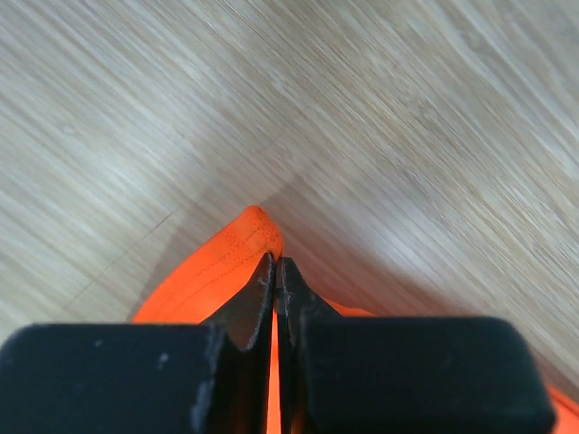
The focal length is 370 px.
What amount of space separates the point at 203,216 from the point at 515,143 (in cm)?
15.3

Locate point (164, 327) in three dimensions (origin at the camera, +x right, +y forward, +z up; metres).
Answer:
(-0.012, 0.034, -0.010)

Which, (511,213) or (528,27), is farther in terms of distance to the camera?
(511,213)

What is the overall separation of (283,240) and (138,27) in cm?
11.9

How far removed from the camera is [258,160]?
18.0 centimetres

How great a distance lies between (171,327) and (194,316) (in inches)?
6.42

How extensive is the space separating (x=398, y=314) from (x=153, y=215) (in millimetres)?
141

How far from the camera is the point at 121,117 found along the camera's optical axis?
0.577 feet

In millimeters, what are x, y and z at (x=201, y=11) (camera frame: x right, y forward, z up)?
(-38, 160, 89)

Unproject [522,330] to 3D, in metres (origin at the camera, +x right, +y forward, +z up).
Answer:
(0.128, 0.203, -0.062)

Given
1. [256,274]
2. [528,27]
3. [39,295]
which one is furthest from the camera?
[39,295]

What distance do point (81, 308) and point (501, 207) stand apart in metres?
0.23

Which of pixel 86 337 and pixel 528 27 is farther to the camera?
pixel 528 27

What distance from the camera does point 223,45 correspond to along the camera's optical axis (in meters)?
0.16

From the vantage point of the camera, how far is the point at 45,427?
28mm

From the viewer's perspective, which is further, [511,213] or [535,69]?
[511,213]

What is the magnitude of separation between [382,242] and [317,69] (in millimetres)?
89

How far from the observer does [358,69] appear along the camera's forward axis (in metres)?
0.17

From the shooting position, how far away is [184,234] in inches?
7.63

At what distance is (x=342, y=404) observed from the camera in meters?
0.03

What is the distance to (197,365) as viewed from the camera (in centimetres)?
3.4

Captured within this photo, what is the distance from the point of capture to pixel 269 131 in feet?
0.57

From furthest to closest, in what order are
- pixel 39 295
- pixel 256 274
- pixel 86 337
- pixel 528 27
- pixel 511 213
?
pixel 39 295 → pixel 511 213 → pixel 528 27 → pixel 256 274 → pixel 86 337
